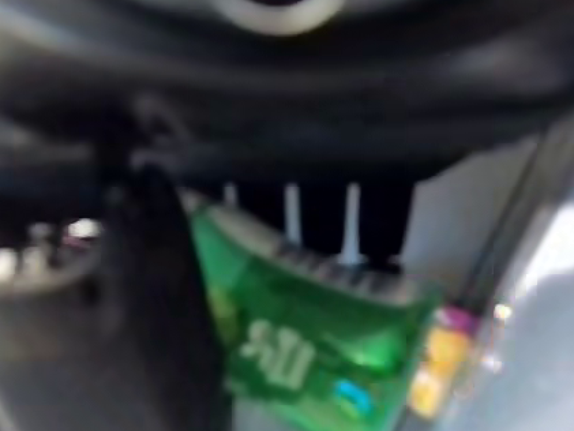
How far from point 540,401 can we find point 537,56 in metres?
0.118

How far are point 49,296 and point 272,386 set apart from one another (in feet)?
0.114

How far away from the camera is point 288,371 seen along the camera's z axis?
64mm

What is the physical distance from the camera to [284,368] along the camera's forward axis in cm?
6.4

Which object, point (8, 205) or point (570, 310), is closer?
point (8, 205)

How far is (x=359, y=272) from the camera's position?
0.072 meters

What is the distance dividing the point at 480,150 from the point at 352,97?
0.021 m

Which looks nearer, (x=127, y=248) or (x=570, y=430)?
(x=127, y=248)

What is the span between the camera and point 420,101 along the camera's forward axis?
49mm

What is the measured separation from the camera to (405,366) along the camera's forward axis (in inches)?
2.58

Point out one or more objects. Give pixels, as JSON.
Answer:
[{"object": "green bag", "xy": [292, 348]}]

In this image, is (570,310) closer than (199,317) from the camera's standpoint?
No

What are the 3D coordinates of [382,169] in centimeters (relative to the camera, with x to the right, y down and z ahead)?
(1.4, -0.7, 6.2)

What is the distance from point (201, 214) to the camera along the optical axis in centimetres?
7.1

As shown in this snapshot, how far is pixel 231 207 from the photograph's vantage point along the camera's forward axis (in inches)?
3.03

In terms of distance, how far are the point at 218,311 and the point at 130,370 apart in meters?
0.017

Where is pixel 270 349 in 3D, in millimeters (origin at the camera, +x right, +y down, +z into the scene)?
(-3, 22, 64)

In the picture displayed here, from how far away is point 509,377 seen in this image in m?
0.136
